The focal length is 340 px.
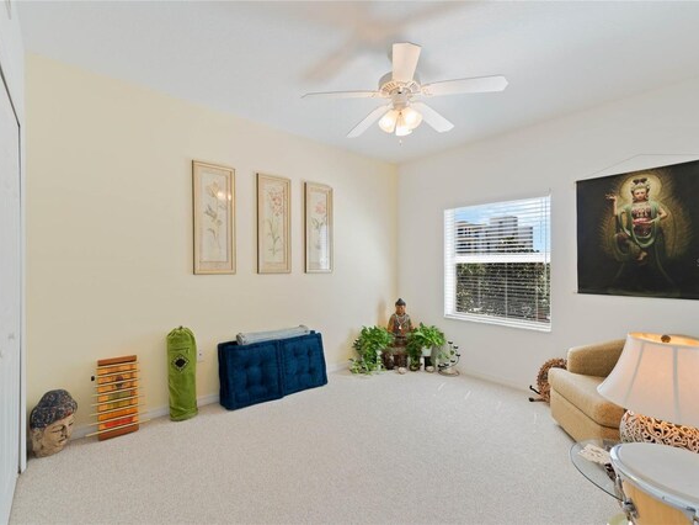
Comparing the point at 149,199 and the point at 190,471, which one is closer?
the point at 190,471

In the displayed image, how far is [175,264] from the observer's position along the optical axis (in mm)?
3000

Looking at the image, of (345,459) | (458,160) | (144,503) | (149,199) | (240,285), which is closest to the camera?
(144,503)

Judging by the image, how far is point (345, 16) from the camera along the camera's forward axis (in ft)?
6.42

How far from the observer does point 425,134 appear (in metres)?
3.81

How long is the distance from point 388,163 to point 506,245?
6.66 ft

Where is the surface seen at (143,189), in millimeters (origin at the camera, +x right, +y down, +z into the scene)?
(-1737, -618, 2829)

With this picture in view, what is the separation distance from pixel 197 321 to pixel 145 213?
1045mm

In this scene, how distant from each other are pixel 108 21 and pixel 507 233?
3870 millimetres

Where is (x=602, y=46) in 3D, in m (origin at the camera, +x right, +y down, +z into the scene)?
(1.67, -1.42, 2.23)

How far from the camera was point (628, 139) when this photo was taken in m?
2.91

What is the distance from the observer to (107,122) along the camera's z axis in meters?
2.66

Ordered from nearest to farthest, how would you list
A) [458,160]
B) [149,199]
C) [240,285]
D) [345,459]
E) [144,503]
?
[144,503], [345,459], [149,199], [240,285], [458,160]

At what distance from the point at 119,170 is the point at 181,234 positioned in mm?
678

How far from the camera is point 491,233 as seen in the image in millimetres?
3974

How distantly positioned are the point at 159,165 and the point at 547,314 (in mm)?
3987

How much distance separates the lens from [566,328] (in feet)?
10.9

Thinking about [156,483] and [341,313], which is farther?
[341,313]

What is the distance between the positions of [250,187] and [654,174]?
3596 mm

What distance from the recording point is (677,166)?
8.73 ft

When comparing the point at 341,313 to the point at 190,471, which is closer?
the point at 190,471

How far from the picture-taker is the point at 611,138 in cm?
301

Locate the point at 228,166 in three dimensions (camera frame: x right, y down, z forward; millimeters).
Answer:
(-1197, -942, 3321)
